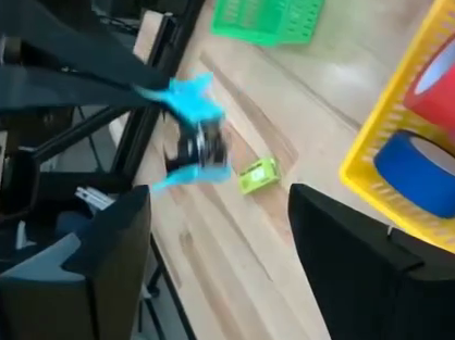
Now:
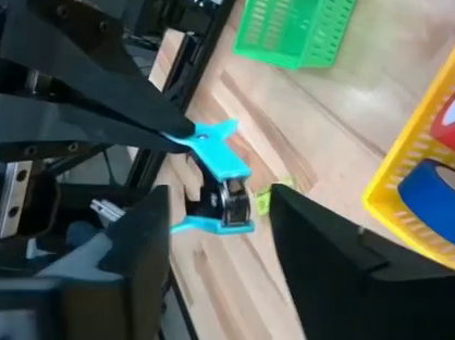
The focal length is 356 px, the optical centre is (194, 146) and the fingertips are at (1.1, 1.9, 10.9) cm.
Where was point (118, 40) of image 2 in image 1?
[85, 4]
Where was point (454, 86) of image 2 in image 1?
[426, 55]
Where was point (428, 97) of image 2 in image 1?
[401, 67]
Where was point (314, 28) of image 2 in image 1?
[290, 4]
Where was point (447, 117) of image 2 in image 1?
[419, 87]
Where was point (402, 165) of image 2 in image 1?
[377, 137]
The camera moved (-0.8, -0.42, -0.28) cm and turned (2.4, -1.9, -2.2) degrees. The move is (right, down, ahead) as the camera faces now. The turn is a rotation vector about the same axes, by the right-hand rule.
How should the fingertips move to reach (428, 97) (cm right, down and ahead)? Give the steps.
Same point in image 1: (401, 67)
Lens distortion: small
Corrected for the turn = (401, 67) rotated by (-2.4, 1.9, 2.2) degrees = (418, 89)
Parallax in x = 418 - 428 = -10 px
Pixels from centre = 418 - 194 = 224 px
Depth = (focal length · move right - pixels from centre · move ahead) / parallax = (356 · (-0.8) - 224 · (-0.28)) / (-10) = (-284.8 - (-62.72)) / (-10) = -222.08 / (-10) = 22.2 cm
Right of the camera ≈ 14.8 cm
Down from the camera ≈ -3.1 cm
Offset = (right, down, depth) - fingertips = (14.8, -3.1, 22.2) - (1.1, 1.9, 10.9) = (13.7, -5.0, 11.3) cm
If I closed now, would that point be between the fingertips? no
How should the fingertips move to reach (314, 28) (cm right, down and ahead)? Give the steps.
Same point in image 1: (290, 4)
Lens distortion: small
Corrected for the turn = (290, 4) rotated by (-2.4, 1.9, 2.2) degrees = (306, 24)
Parallax in x = 306 - 314 = -8 px, too small to triangulate
Depth by eye ≈ 31.8 cm
Right of the camera = (x - centre x) · depth / focal length = (314 - 194) · 31.8 / 356 = 10.7 cm
Down from the camera = (y - centre y) · depth / focal length = (28 - 146) · 31.8 / 356 = -10.5 cm
Offset = (right, down, depth) - fingertips = (10.7, -10.5, 31.8) - (1.1, 1.9, 10.9) = (9.6, -12.4, 20.9) cm
If I closed now, would that point be between the fingertips? no
